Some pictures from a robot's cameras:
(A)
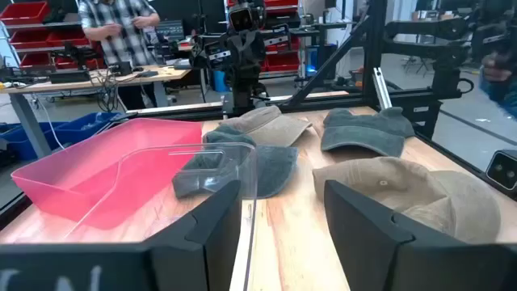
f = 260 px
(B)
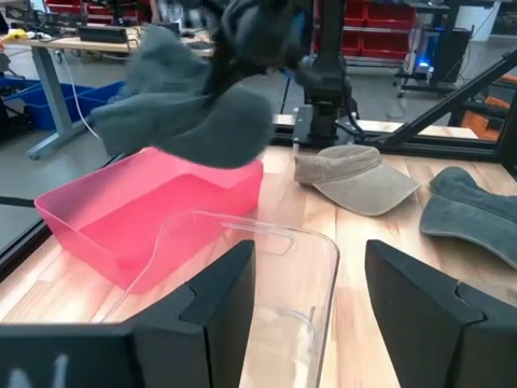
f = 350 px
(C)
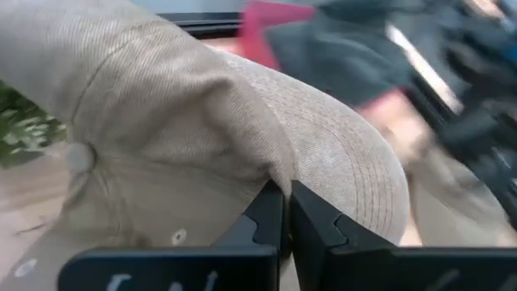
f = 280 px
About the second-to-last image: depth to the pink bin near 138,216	53.3 cm
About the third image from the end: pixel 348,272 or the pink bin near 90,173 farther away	the pink bin near 90,173
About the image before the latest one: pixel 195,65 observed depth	36.1 cm
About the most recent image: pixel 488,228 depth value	39.4 cm
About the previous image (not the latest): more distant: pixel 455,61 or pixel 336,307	pixel 455,61
